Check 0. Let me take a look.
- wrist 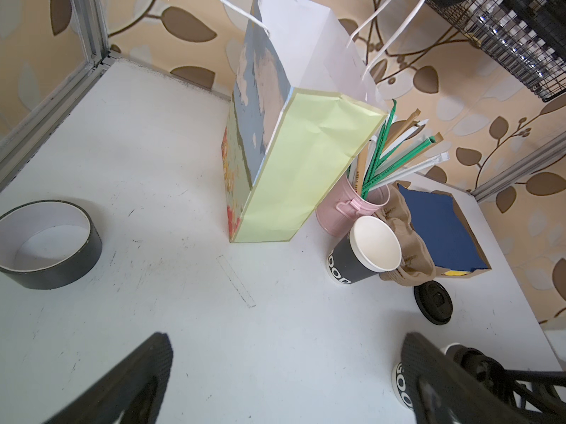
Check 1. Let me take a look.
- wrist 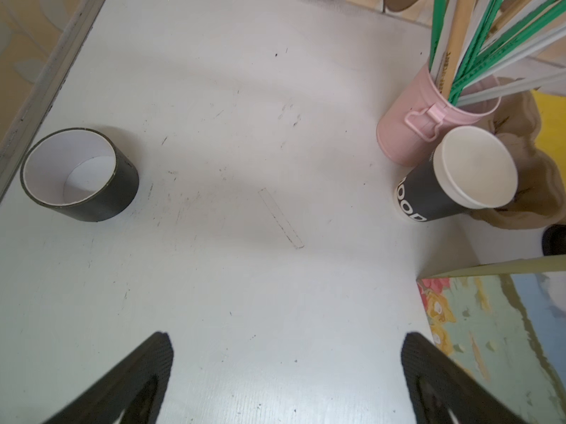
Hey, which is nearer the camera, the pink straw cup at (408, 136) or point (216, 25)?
The pink straw cup at (408, 136)
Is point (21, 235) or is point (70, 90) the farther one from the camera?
Point (70, 90)
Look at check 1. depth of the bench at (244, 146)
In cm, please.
About 33.4 cm
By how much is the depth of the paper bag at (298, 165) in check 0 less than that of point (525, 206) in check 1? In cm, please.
6.2 cm
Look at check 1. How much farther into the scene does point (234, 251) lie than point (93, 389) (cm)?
About 22.6 cm
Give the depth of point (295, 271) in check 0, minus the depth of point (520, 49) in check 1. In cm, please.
16.2 cm
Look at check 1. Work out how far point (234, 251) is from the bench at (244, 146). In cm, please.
About 13.8 cm
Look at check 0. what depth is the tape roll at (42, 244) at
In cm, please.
About 30.0 cm
